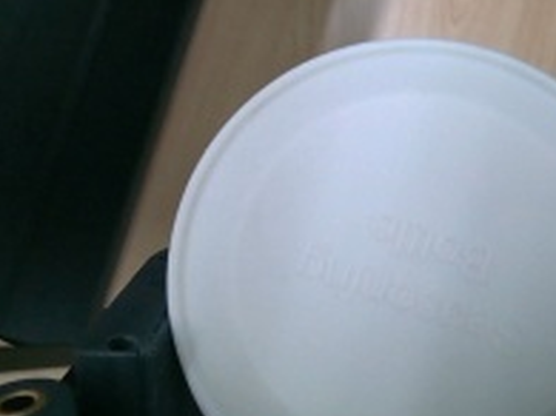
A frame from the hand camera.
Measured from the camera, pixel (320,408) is 7.8 cm away.
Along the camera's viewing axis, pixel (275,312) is 8.1 cm out.
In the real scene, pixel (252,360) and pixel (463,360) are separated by 2.7 cm, point to point.
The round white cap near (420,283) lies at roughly 8.0 cm from the camera.
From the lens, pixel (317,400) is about 7.8 cm away.
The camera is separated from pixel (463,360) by 7.7 cm.
